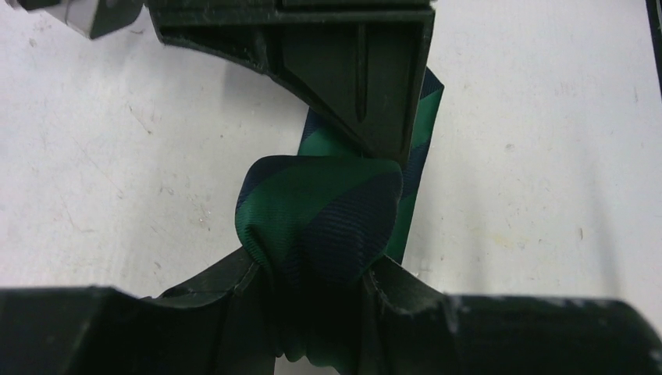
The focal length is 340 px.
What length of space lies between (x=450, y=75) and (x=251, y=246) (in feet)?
0.52

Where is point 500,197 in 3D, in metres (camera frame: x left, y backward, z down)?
(-0.091, -0.178, 0.003)

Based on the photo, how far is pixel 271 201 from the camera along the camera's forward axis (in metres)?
0.10

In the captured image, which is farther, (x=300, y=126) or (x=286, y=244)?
(x=300, y=126)

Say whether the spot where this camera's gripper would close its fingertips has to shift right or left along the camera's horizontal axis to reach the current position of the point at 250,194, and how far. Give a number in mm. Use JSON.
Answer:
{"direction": "left", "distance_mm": 19}

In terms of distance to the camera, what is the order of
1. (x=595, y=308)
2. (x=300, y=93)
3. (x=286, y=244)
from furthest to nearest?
(x=300, y=93)
(x=286, y=244)
(x=595, y=308)

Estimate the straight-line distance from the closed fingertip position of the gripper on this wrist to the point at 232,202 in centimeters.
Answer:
5.1

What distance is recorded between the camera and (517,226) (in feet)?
0.57

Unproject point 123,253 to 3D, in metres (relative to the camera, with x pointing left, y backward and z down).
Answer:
(0.100, -0.163, 0.030)

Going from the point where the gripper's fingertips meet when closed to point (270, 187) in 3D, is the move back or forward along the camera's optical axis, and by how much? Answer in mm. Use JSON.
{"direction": "back", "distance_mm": 46}

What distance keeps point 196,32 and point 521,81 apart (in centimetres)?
17.8

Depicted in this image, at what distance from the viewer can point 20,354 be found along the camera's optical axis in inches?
1.18

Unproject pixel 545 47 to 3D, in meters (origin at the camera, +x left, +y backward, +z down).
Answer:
(-0.133, -0.205, -0.089)

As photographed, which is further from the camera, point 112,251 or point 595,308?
point 112,251

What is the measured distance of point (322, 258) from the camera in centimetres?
9.7

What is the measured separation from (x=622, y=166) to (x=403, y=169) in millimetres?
129

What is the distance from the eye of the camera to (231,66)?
193mm

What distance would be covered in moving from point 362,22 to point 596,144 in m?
0.16

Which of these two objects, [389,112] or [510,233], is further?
[510,233]

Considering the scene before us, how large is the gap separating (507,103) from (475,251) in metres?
0.09

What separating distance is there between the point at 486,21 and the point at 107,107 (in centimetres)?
22.9

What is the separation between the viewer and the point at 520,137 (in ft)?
0.62

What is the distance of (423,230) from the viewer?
0.564ft

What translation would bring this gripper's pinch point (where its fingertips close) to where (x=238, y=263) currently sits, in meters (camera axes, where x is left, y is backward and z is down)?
(0.021, 0.051, 0.004)

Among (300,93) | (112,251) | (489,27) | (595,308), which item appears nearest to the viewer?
(595,308)

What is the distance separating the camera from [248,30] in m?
0.12

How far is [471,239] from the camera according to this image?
0.563 ft
